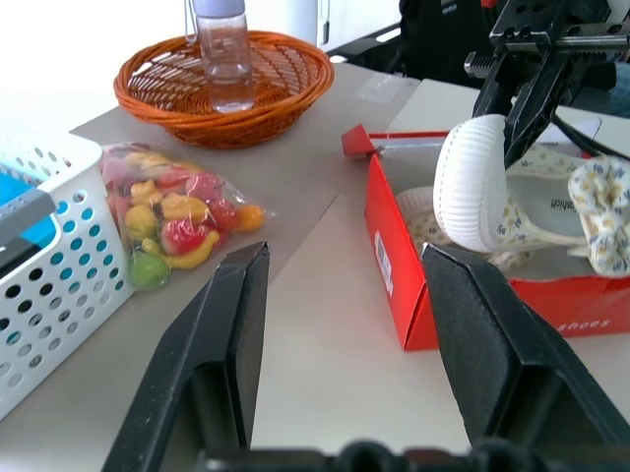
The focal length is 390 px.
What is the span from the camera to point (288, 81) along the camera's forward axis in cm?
48.7

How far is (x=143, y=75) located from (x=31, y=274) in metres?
0.337

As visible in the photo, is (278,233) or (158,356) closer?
(158,356)

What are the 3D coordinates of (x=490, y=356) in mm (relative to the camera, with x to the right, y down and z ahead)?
(30, 20, 65)

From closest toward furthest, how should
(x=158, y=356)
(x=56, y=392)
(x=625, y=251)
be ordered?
1. (x=158, y=356)
2. (x=625, y=251)
3. (x=56, y=392)

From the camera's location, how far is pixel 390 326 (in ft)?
0.916

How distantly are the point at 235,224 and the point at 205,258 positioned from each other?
0.037 metres

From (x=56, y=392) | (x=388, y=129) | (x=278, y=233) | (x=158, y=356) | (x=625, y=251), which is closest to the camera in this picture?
(x=158, y=356)

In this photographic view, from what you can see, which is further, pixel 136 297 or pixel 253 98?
pixel 253 98

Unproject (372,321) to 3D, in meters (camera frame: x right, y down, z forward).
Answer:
(0.042, 0.060, 0.284)

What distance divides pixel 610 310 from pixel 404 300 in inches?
5.15

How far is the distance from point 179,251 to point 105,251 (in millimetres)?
54

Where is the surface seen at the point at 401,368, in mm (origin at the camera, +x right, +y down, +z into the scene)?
(57, 86, 258)

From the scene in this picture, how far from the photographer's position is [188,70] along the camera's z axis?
508 mm

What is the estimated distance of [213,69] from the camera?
16.32 inches

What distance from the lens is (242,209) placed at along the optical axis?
1.091 feet

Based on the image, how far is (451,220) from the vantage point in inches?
7.37

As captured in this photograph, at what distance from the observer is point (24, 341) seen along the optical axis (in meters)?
0.229

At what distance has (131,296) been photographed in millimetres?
305

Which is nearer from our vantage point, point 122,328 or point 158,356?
point 158,356

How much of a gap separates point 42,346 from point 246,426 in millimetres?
239

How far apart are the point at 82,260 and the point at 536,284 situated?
0.276 m

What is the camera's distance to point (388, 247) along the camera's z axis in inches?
10.93
